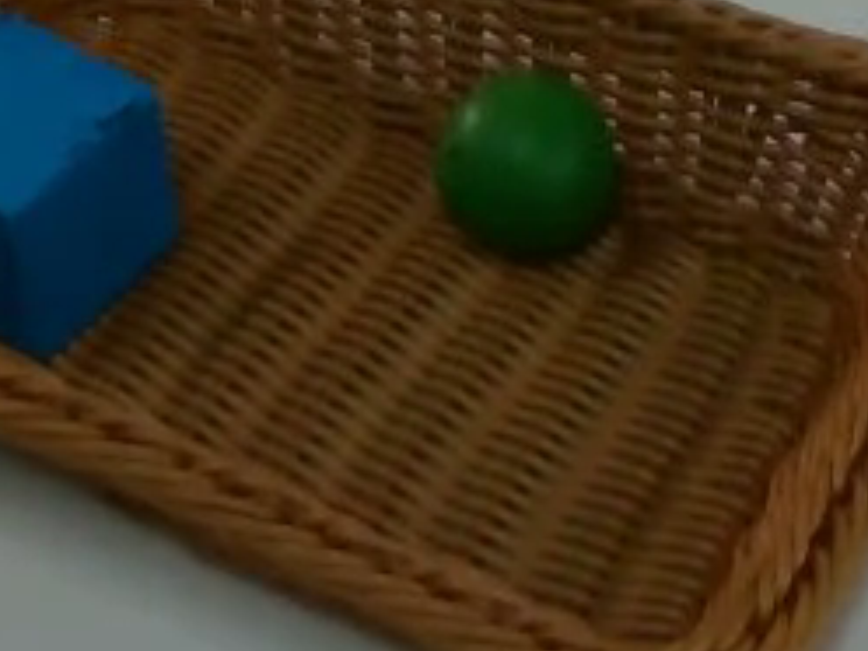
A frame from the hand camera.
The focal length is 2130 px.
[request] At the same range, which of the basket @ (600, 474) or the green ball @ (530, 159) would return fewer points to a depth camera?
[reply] the green ball
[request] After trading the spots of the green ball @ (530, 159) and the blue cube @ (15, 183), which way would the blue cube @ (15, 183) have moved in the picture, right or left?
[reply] right
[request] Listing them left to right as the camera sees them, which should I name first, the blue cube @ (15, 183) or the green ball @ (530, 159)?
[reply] the blue cube
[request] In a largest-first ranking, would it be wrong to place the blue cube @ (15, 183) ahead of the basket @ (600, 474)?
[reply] yes
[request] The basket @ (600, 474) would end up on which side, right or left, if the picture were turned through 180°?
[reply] left
